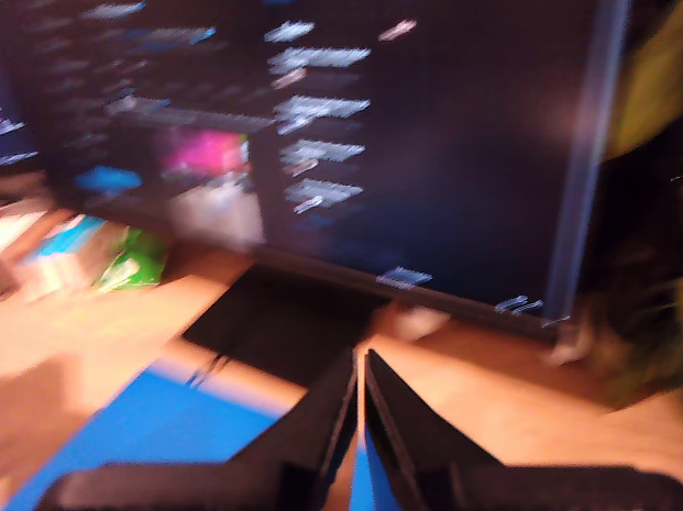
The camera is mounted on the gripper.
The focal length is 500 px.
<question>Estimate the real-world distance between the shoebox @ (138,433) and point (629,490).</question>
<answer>31.5 cm</answer>
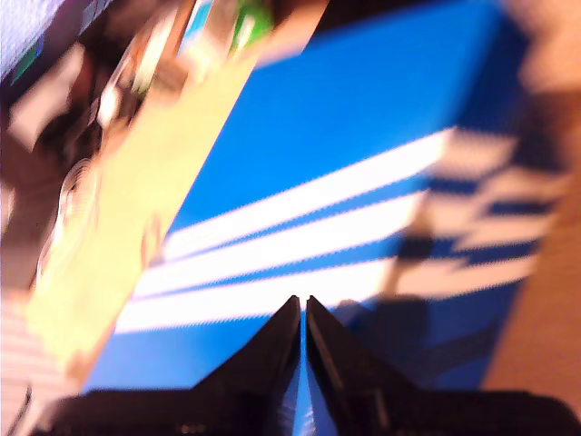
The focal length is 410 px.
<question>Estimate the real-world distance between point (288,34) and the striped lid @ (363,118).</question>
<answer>36.8 cm</answer>
